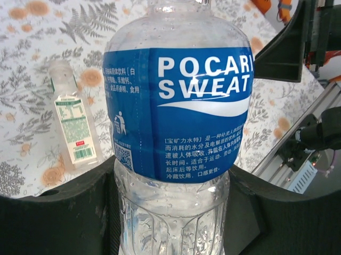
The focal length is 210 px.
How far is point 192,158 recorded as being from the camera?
7.5cm

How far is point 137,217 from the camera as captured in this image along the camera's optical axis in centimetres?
9.4

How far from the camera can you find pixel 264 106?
56.9 cm

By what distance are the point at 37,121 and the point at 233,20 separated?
1.996 ft

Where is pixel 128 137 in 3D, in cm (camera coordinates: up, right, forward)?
(-0.3, -1.5, 7.8)

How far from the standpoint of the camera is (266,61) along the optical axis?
0.961ft

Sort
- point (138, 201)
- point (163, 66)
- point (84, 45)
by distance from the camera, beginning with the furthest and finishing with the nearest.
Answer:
point (84, 45) → point (138, 201) → point (163, 66)

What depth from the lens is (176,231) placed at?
0.294 feet

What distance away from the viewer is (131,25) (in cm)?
7.8

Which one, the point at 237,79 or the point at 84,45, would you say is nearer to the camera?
the point at 237,79

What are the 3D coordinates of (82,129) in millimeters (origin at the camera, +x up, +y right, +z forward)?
(-1, -140, 338)

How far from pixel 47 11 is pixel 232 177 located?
537mm

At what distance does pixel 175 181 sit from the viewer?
78mm

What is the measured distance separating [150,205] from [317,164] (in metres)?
0.642

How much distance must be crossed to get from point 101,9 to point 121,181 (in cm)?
52.9

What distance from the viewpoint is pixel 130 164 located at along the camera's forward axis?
0.081 meters

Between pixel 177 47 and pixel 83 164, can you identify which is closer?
pixel 177 47
